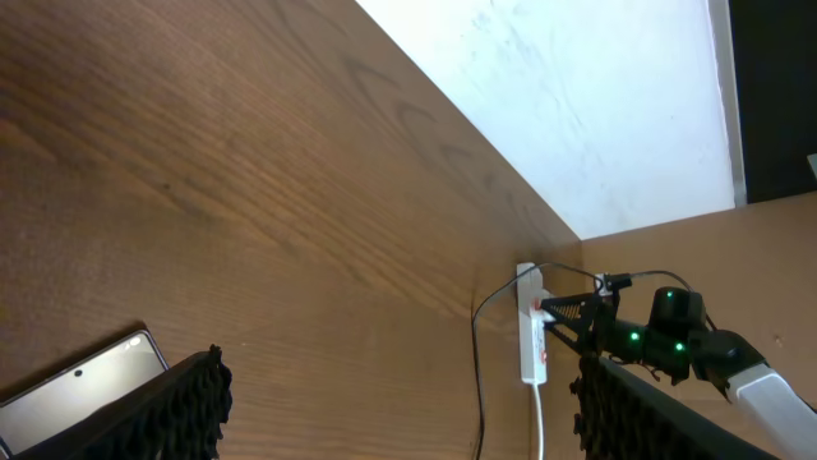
- EE vertical move in image to aim at the phone: Down.
- fingers to the phone forward along the tool axis: 0.081 metres.
- the phone horizontal side vs hand: Left.
